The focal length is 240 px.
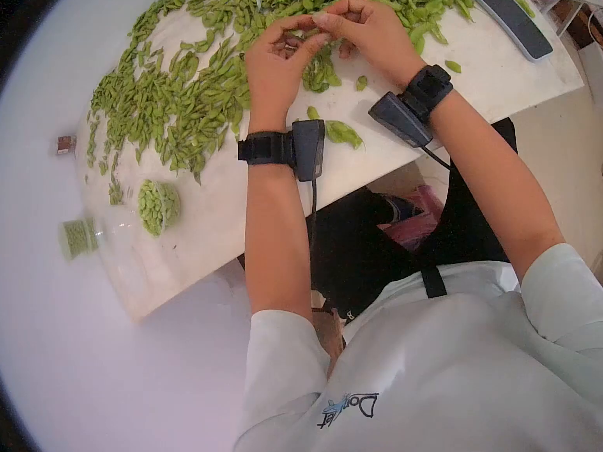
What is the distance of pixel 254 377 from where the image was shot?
207 mm

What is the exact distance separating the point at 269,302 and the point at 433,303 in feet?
0.756

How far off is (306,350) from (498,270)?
0.341 m

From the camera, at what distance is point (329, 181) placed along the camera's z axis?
0.959ft

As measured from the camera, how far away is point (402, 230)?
56.8 cm

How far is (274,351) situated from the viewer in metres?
0.227

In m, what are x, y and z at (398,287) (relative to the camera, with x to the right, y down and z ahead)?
(0.169, 0.108, 0.386)

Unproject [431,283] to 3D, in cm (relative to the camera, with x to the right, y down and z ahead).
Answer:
(20.7, 9.3, 33.6)

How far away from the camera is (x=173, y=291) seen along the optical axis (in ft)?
1.461

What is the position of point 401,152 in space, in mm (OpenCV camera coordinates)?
(119, -92, 265)

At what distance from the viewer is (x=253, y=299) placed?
290mm

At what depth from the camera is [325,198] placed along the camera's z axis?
0.302 metres

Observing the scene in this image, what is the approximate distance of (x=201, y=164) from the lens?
34.6cm

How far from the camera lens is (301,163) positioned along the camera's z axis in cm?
26.4

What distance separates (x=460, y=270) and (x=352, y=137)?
0.284 metres
